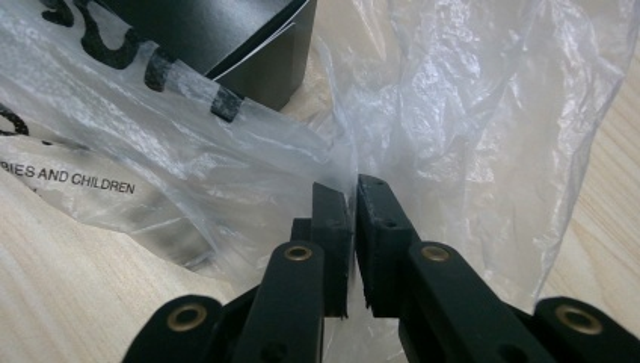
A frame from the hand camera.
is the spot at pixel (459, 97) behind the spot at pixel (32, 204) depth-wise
Yes.
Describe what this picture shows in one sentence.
A black two-fingered gripper reaches toward crumpled clear plastic with black printing, next to a dark box on a pale wood-grain surface.
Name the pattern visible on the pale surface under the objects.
Wood grain
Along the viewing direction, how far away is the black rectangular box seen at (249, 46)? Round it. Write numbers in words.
Eight centimetres.
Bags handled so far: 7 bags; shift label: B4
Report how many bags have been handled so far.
7 bags
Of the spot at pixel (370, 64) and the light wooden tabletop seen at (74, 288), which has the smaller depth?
The light wooden tabletop seen at (74, 288).
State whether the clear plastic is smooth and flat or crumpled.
Crumpled
